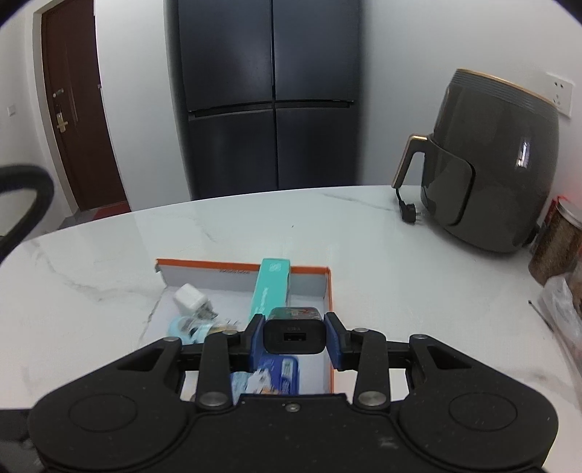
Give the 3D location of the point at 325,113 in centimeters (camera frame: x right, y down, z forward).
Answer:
(15.8, -68.3, 116.9)

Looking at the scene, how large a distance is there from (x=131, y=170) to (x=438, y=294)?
1353 mm

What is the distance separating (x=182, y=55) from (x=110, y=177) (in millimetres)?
1529

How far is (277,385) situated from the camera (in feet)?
0.649

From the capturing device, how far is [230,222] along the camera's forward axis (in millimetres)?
487

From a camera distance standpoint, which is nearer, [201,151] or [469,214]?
[469,214]

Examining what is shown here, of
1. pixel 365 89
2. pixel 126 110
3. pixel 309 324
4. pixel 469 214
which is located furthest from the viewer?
pixel 365 89

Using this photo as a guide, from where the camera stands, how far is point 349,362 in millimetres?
95

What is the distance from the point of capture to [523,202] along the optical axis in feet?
1.045

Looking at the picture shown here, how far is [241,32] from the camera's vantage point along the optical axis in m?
0.864

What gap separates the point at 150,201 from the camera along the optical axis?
4.106 feet

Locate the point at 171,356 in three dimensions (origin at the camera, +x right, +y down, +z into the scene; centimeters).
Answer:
(-3.9, 3.2, 7.8)

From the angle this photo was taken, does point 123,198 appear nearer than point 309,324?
No

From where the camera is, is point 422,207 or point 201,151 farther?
point 201,151

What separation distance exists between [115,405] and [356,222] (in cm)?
47.2

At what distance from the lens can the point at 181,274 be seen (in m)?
0.344

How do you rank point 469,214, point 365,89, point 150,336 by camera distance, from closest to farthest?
point 150,336, point 469,214, point 365,89

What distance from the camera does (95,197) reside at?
1.992 m

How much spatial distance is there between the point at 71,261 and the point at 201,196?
0.987 m

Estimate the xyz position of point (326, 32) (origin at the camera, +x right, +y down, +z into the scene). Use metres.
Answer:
(0.155, -1.010, 0.917)

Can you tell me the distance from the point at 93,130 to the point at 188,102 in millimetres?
1353

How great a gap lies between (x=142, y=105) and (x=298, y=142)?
0.775 metres

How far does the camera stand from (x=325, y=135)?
124.5 cm
